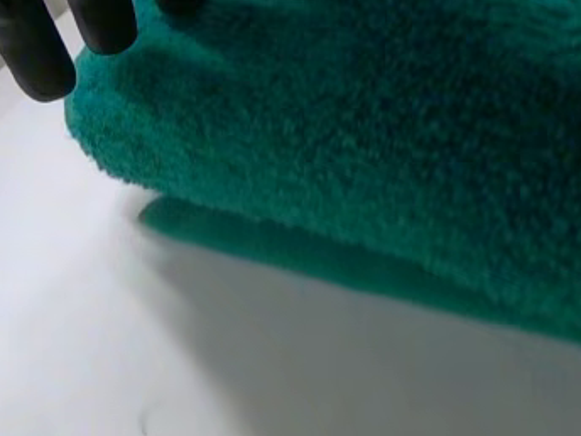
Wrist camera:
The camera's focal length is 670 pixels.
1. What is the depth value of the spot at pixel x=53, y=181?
305 mm
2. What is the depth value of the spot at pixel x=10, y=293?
252 mm
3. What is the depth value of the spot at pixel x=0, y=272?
269 mm
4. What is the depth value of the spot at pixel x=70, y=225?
263 mm
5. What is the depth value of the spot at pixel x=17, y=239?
282 mm
